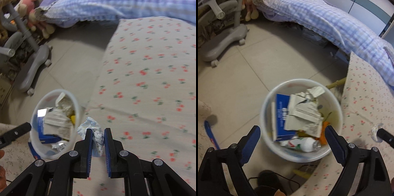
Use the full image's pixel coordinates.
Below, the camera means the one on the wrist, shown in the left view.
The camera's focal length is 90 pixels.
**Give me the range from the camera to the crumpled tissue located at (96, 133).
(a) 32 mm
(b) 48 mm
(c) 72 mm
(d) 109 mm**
d

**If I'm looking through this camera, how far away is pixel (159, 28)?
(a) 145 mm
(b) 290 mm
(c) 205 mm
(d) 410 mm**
c

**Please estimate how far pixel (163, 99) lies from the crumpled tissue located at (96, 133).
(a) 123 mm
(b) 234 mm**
a

